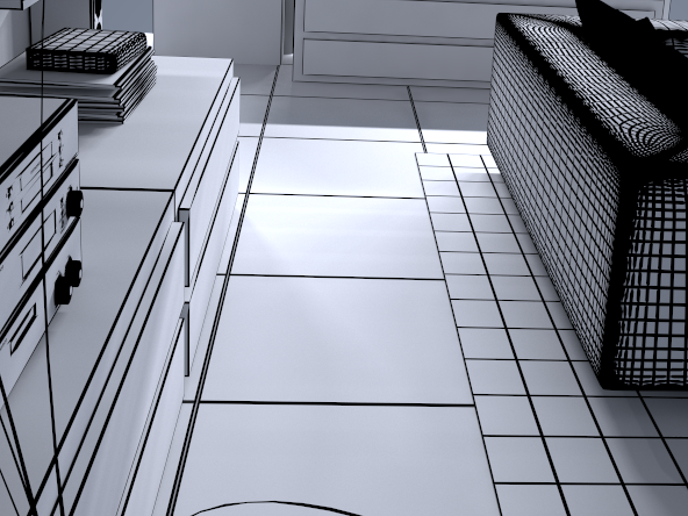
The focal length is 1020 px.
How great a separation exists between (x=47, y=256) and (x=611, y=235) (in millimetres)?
1088

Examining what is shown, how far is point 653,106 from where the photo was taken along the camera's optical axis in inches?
90.6

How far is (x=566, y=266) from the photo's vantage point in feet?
7.76

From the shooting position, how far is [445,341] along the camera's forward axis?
2.41 m

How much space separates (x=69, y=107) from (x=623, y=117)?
123cm

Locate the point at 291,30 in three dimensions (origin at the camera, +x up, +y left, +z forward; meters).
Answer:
(1.14, 0.27, 5.08)

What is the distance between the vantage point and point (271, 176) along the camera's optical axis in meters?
3.41

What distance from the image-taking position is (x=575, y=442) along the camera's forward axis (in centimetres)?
205

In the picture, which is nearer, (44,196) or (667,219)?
(44,196)

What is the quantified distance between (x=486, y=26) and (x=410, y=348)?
248 centimetres

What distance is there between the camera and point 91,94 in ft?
7.47

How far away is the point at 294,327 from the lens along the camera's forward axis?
2451mm

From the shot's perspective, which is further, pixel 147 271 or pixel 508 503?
pixel 508 503

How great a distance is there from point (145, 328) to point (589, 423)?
972 mm

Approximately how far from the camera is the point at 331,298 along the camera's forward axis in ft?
8.52

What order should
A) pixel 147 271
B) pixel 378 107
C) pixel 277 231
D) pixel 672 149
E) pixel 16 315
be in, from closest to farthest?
pixel 16 315
pixel 147 271
pixel 672 149
pixel 277 231
pixel 378 107

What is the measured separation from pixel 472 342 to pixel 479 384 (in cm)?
18

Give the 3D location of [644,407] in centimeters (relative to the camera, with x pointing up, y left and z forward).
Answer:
(-31, -62, 217)

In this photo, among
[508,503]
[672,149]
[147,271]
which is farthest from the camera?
[672,149]

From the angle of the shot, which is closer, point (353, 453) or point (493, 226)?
point (353, 453)

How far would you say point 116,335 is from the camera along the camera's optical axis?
1487mm

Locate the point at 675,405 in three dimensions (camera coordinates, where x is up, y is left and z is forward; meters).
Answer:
(-0.31, -0.69, 2.18)

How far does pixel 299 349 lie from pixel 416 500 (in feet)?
1.88
